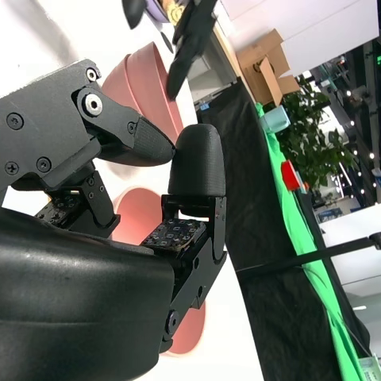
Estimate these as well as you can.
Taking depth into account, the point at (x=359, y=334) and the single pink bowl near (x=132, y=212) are 1.3 meters apart.
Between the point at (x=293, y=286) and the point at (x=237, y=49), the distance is 1.8 meters.
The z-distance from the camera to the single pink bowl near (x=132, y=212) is 0.3 meters.
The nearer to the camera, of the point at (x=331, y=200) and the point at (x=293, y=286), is the point at (x=293, y=286).
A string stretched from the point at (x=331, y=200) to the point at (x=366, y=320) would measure 3.5 meters.
